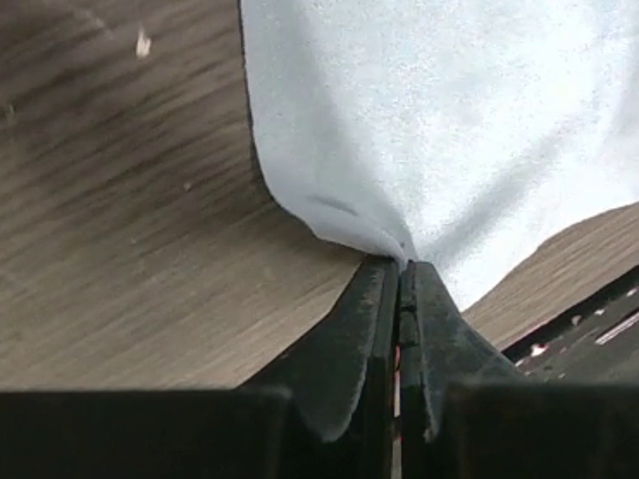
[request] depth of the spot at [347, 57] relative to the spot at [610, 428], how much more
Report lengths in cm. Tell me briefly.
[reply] About 9 cm further away.
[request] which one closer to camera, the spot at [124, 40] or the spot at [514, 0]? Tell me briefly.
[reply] the spot at [124, 40]
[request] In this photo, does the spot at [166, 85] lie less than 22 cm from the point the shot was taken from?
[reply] Yep.
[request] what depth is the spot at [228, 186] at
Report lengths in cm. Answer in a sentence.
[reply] It's about 13 cm away.
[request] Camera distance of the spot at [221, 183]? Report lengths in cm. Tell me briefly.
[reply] 12 cm or so.
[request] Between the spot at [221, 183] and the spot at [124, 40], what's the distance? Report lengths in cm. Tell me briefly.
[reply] Estimated: 3 cm.
